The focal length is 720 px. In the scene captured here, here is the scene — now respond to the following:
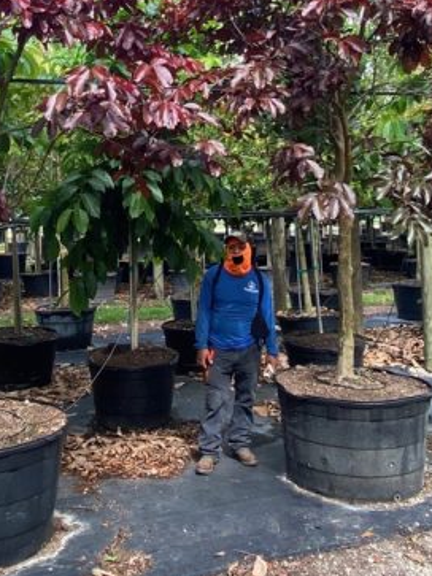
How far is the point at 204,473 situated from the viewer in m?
4.48

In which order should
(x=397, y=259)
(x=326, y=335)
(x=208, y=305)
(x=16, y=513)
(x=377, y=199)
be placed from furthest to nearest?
1. (x=397, y=259)
2. (x=326, y=335)
3. (x=208, y=305)
4. (x=377, y=199)
5. (x=16, y=513)

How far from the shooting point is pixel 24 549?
11.1 ft

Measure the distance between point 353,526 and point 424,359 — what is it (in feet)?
11.2

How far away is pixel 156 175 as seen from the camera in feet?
13.7

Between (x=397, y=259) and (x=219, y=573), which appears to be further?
(x=397, y=259)

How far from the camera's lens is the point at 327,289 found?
12112 millimetres

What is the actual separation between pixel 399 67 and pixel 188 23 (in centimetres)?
147

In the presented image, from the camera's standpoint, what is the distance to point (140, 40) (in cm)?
325

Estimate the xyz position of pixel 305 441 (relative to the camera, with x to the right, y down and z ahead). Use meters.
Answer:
(0.48, 0.82, 4.25)

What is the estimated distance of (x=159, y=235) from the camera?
4.92m

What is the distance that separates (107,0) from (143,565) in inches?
99.1

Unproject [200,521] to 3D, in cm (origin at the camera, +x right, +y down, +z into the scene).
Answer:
(-9, 113, 386)

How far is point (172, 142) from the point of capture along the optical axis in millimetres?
4114

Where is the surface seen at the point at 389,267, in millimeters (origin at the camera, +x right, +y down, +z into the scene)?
(3784, -538, 16483)

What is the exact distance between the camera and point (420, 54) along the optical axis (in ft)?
13.3

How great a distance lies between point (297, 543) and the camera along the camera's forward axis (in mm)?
3662

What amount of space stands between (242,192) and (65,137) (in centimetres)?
302

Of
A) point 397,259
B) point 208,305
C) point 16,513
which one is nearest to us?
point 16,513

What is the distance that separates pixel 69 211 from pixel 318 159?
5.62 feet

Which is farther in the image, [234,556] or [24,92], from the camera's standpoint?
[24,92]

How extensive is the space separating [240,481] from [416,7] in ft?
9.06

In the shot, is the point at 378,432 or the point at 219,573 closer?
the point at 219,573
